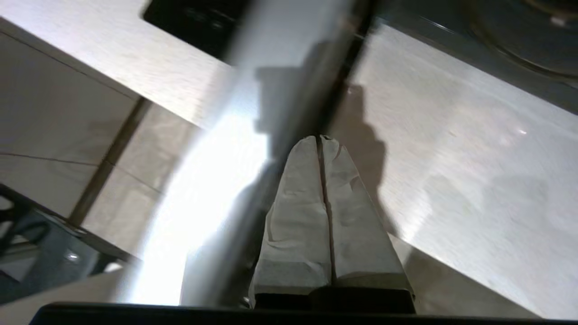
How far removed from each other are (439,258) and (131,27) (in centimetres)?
55.6

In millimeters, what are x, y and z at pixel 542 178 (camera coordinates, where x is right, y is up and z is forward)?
(305, -18, 346)

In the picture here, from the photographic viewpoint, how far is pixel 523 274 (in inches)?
13.30

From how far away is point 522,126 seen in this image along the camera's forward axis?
0.35m

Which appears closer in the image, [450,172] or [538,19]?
[538,19]

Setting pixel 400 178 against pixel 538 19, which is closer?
pixel 538 19

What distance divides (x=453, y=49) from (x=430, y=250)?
9.64 inches

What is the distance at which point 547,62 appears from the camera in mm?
282

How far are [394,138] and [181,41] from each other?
0.34 metres

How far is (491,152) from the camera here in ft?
1.17

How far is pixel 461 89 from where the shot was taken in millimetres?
368

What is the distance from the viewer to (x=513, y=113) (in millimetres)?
357

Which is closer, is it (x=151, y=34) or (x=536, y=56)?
(x=536, y=56)

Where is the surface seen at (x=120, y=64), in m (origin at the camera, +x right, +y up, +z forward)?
(-0.264, 0.153, 0.447)

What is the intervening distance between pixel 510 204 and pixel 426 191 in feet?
0.32

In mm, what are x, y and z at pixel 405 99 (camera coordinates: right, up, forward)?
(151, 83, 378)

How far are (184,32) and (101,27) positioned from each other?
0.15 meters

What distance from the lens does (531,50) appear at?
0.28 metres

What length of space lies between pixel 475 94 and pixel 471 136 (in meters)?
0.05

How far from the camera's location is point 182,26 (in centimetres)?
43.8

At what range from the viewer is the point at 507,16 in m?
0.27
